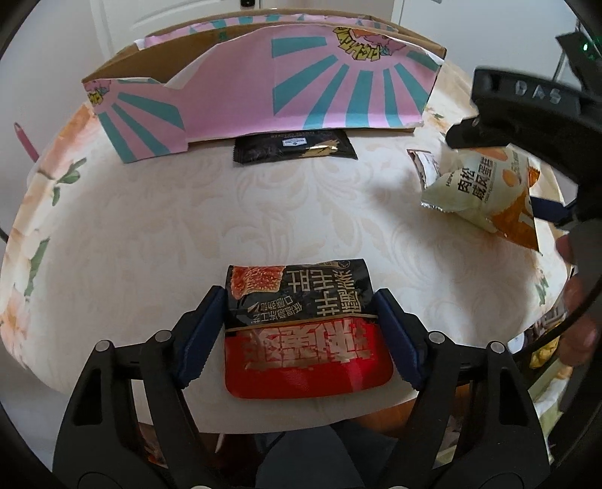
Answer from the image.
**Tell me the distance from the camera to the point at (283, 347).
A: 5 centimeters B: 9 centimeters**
B: 9 centimeters

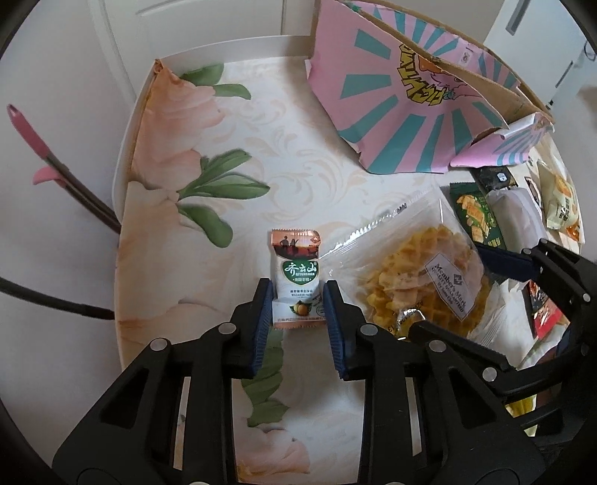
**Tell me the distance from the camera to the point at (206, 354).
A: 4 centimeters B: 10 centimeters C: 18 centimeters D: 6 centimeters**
D: 6 centimeters

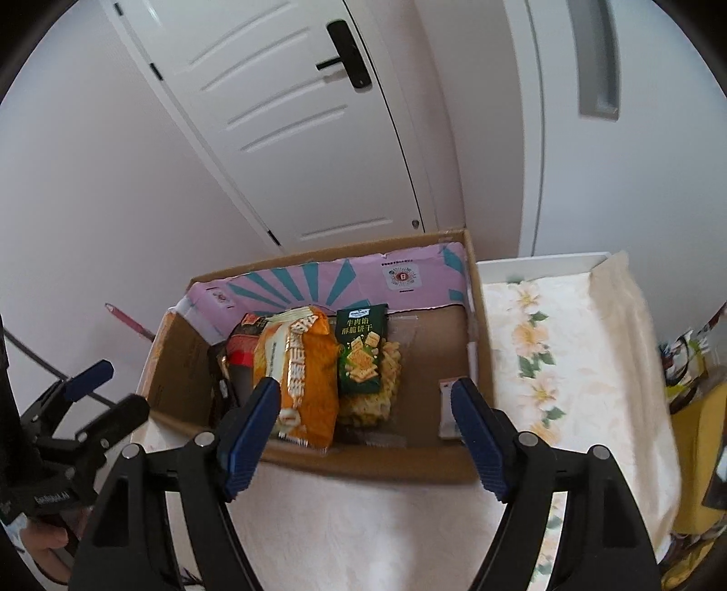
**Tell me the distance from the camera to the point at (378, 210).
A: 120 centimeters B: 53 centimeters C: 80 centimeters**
A: 120 centimeters

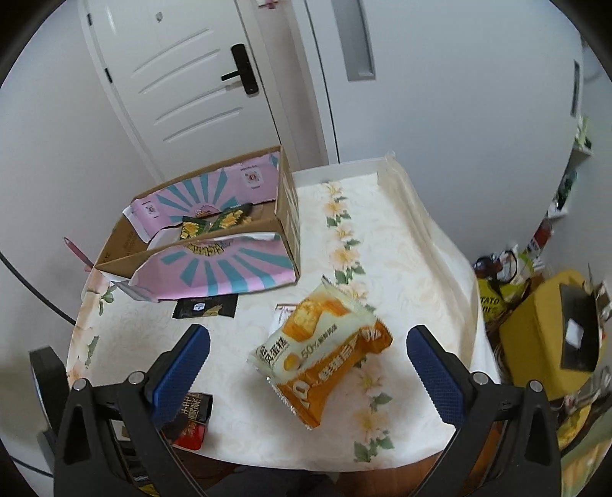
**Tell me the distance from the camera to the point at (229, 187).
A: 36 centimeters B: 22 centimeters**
A: 36 centimeters

